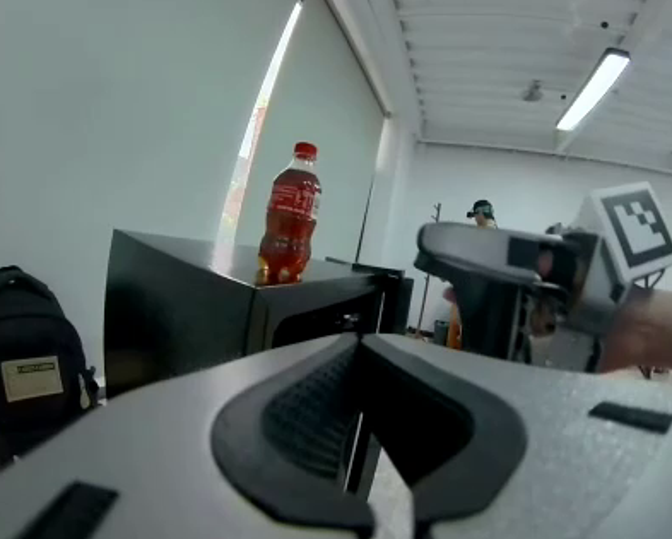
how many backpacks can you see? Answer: just one
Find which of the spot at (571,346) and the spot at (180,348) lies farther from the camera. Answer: The spot at (180,348).
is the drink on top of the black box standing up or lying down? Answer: standing upright
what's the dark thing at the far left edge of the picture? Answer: it's a black backpack with a pale label on it.
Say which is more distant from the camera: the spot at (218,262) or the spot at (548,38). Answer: The spot at (548,38).
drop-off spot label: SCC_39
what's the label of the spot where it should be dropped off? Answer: the drop-off spot is labelled SCC_39.
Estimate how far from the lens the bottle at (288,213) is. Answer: Approximately 28.3 cm.
